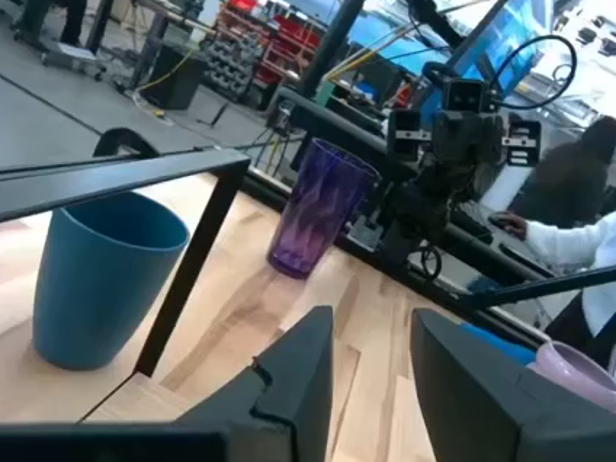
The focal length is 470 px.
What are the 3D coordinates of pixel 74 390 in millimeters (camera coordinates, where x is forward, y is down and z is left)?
(261, 88, 128)

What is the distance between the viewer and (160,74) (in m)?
4.090

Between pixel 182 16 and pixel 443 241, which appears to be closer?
pixel 443 241

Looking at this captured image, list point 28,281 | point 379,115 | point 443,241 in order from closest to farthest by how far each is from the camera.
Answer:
point 28,281 → point 443,241 → point 379,115

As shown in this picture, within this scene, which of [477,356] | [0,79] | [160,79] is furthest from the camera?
[160,79]

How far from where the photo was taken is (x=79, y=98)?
11.077 feet

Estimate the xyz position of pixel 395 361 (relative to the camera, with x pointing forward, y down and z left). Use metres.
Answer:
(0.427, 0.120, -0.081)

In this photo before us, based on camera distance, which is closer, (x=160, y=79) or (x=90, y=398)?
(x=90, y=398)

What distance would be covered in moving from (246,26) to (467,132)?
13.304ft

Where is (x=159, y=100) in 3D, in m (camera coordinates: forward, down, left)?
(4.101, -1.107, 1.265)

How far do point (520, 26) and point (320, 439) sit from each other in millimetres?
1183

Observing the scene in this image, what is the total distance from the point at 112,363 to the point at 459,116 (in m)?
0.493

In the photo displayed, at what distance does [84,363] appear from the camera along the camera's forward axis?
0.277 metres

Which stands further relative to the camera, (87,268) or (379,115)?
(379,115)

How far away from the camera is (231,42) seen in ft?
14.026

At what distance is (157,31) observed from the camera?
410.0 centimetres

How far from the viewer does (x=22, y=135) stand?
250.9 cm

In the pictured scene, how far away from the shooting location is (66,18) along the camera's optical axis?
13.182 ft

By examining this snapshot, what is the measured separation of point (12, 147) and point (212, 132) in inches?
70.18

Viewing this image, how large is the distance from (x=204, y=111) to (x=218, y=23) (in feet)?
2.531

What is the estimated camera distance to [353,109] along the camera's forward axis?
4.148 ft

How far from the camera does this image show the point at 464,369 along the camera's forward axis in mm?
72

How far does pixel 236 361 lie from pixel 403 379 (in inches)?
6.10
